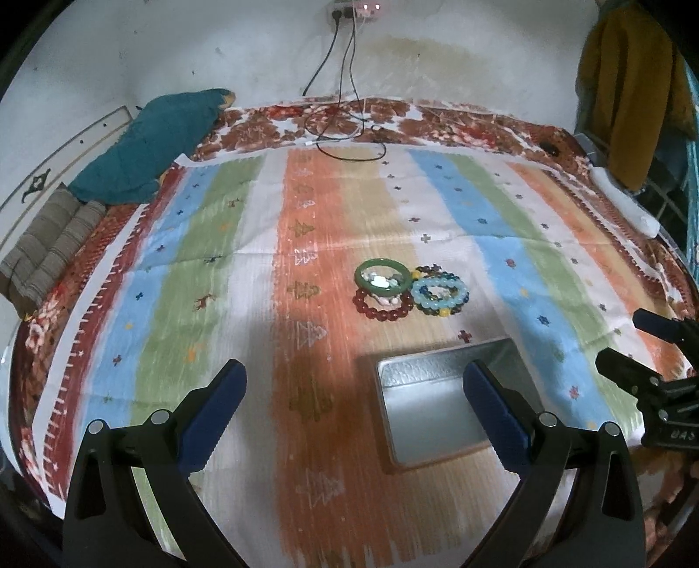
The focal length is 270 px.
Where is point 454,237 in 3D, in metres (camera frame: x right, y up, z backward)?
(0.166, 0.085, -0.419)

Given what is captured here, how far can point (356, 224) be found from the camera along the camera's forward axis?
17.41 inches

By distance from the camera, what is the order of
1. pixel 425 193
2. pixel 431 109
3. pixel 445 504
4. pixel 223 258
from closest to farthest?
pixel 445 504 < pixel 223 258 < pixel 425 193 < pixel 431 109

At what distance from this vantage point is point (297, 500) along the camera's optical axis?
0.179 metres

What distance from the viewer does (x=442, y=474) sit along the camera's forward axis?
20.0 cm

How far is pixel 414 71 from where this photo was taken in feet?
2.552

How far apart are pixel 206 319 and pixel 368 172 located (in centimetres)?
45.4

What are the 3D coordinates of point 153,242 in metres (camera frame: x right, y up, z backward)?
(-0.387, 0.088, -0.408)

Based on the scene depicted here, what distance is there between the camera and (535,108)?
0.839 metres

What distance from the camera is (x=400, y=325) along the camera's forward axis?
32.2 centimetres

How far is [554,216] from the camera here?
0.522m

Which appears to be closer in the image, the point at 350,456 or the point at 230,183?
the point at 350,456

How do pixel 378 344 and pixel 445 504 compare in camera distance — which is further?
pixel 378 344

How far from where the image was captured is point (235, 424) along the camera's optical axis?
224 millimetres

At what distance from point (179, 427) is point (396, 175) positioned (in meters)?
0.604

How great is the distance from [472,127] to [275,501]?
1135 millimetres

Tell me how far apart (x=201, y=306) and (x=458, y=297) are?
345 millimetres

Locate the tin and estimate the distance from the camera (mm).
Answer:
[441,406], 251 mm
